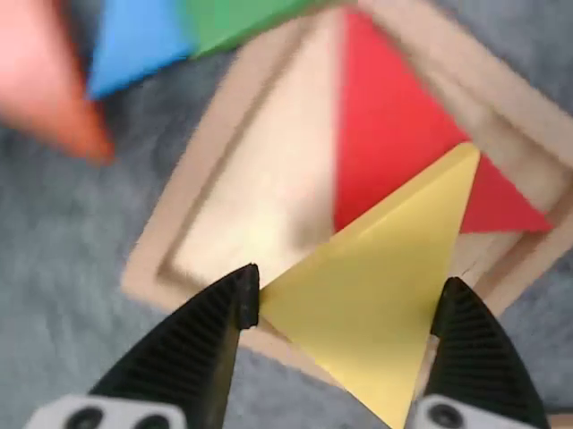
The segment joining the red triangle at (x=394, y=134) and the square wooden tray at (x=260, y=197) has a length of 0.05 metres.
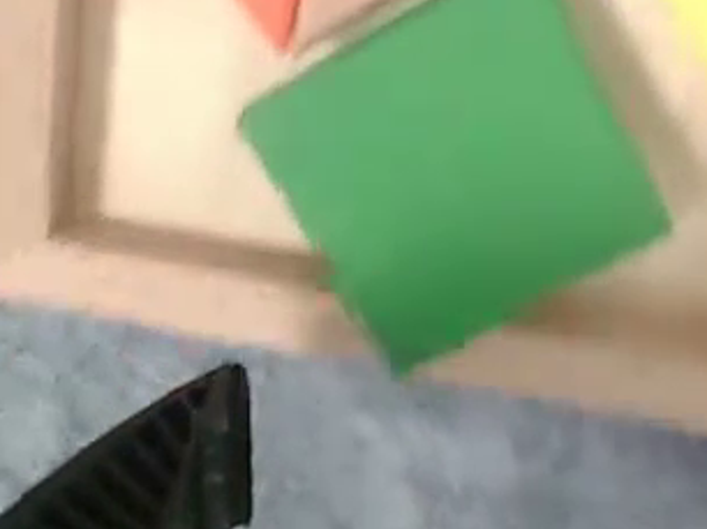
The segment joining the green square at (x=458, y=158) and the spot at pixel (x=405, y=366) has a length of 0.03 metres.
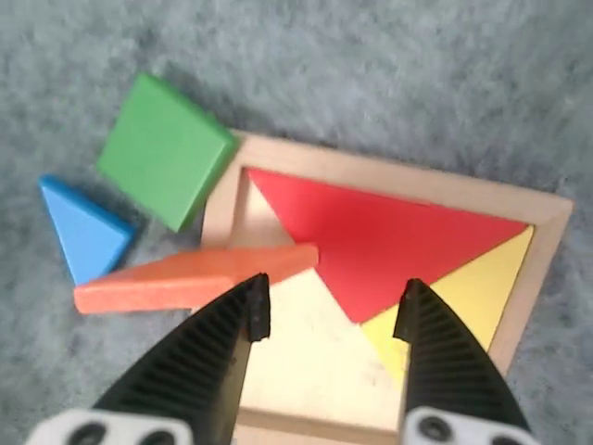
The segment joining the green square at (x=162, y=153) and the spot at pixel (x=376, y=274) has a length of 0.08 metres.
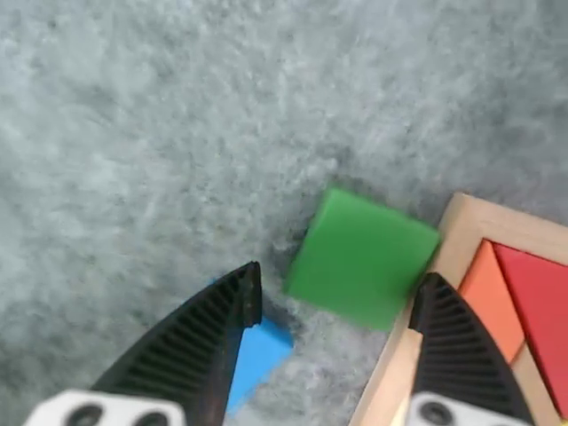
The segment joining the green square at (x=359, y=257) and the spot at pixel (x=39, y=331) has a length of 0.11 metres.
